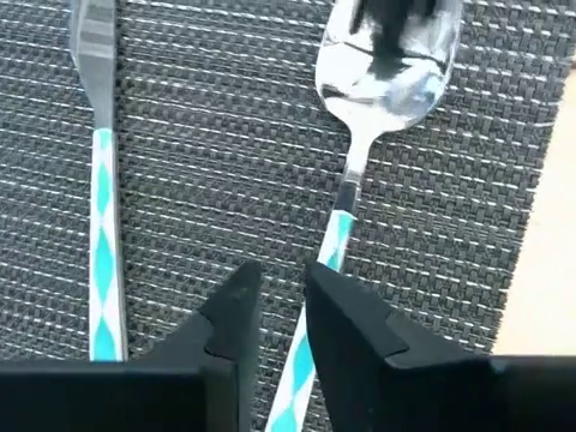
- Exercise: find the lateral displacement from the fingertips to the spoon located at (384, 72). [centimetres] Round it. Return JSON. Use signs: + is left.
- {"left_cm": -4}
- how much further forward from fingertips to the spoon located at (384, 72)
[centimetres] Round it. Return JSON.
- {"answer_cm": 5}
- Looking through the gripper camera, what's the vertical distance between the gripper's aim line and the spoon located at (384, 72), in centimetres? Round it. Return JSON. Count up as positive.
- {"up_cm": 5}
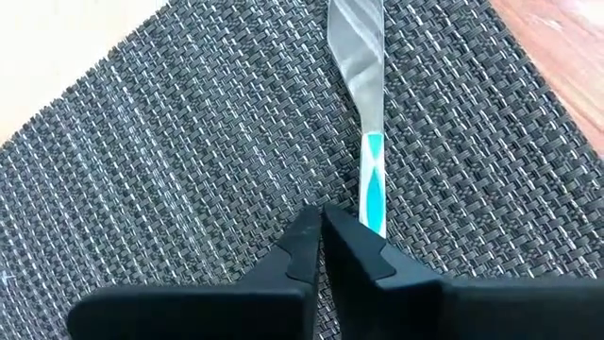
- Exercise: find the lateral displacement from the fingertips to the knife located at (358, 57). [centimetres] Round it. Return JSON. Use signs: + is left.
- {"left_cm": -1}
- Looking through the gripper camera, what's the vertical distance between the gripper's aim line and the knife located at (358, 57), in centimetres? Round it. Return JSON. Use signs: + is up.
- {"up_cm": 5}
